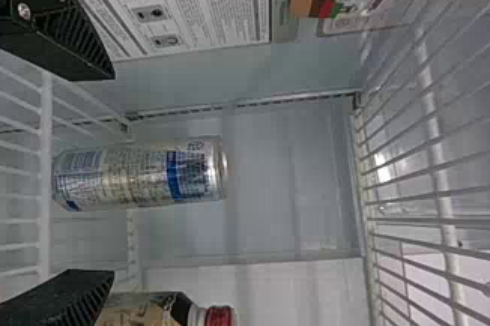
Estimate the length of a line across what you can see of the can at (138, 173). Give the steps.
Real span ≈ 4.8 cm
Endpoints: (136, 144), (142, 205)
Span in pixels = √((142 - 136)² + (205 - 144)²) = 61 px
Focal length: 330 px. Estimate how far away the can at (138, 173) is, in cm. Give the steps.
Distance = focal length × real span / span in pixels = 330 × 4.8 / 61 = 26.0 cm
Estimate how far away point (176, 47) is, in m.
0.260
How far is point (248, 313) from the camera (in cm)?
37.8
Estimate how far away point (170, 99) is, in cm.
36.4
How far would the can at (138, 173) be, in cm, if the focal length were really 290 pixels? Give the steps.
Distance = focal length × real span / span in pixels = 290 × 4.8 / 61 = 22.8 cm
